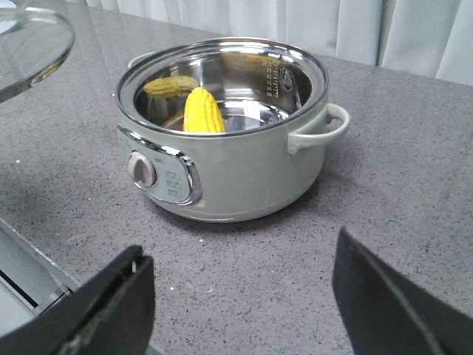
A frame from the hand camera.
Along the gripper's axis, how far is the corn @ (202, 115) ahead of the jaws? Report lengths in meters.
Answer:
0.330
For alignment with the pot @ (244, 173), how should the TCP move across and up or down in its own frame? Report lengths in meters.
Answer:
right 0.005 and down 0.057
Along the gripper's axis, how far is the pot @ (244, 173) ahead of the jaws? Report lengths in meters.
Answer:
0.231
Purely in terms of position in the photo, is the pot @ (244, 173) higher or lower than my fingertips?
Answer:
Higher.
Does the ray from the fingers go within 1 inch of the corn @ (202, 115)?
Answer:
No.
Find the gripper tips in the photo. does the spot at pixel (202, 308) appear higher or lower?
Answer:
Lower.
